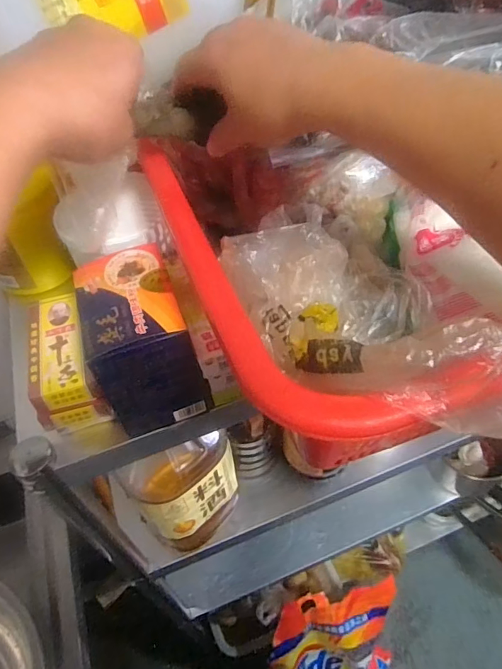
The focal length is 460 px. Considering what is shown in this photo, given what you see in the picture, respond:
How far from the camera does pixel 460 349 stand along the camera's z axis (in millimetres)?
199

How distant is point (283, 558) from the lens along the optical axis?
3.482ft

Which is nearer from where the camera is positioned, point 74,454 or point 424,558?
point 74,454

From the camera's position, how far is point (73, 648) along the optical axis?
67.4cm

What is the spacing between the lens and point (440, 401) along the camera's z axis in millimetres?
225

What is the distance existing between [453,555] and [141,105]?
1.632 m

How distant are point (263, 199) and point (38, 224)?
0.829 ft

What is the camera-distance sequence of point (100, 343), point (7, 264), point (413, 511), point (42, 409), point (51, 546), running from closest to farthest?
point (100, 343), point (42, 409), point (7, 264), point (51, 546), point (413, 511)

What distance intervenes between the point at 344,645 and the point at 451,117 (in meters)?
1.264

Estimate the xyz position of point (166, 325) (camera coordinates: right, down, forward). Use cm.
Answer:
(-6.4, -0.7, 34.8)

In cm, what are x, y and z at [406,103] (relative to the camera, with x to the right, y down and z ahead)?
(7.8, -11.6, 23.5)

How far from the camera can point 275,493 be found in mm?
773

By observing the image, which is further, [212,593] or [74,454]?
[212,593]

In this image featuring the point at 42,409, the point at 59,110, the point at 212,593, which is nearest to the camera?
the point at 59,110

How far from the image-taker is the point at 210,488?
60.3cm

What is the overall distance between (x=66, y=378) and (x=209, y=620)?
41.27 inches

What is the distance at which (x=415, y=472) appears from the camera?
1.180 metres

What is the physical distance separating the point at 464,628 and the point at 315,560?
69.7 cm

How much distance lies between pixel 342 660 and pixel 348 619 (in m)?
0.142

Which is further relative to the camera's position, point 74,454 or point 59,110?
point 74,454

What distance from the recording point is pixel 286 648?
1.109 meters

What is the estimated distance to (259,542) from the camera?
1.065 meters

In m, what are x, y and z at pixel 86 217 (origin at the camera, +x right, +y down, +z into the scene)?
(-0.139, -0.098, 0.381)
